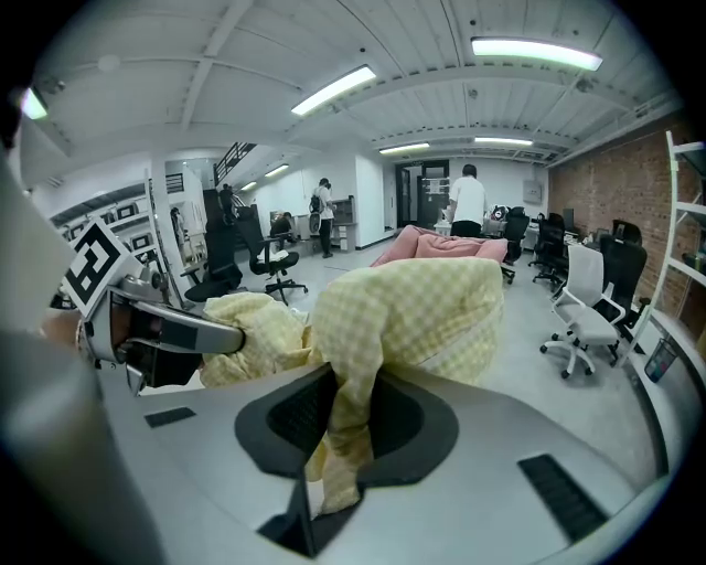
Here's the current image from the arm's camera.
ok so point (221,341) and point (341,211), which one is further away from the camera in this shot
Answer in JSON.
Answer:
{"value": "point (341,211)"}
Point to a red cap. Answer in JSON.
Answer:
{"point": null}
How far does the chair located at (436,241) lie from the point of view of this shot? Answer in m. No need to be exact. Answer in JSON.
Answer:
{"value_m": 0.9}
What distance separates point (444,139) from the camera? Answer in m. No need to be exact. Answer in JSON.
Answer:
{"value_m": 3.1}
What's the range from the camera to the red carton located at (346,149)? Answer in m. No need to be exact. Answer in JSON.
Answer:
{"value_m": null}
